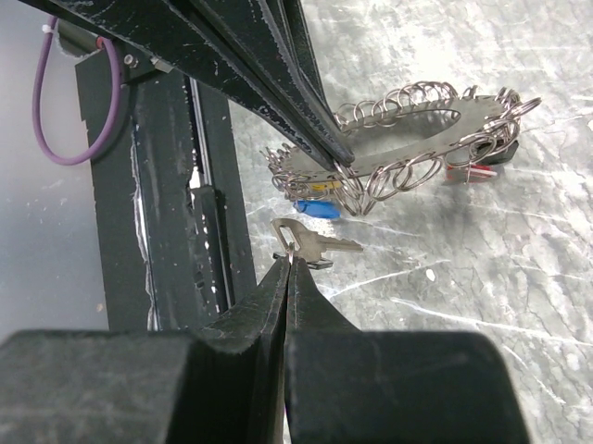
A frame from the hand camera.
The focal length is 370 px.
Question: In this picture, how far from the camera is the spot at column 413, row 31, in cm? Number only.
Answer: 27.7

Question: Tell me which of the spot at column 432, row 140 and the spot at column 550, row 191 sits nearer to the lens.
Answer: spot at column 432, row 140

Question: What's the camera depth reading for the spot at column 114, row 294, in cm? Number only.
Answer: 33.5

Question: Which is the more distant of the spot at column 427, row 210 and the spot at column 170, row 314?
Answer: spot at column 170, row 314

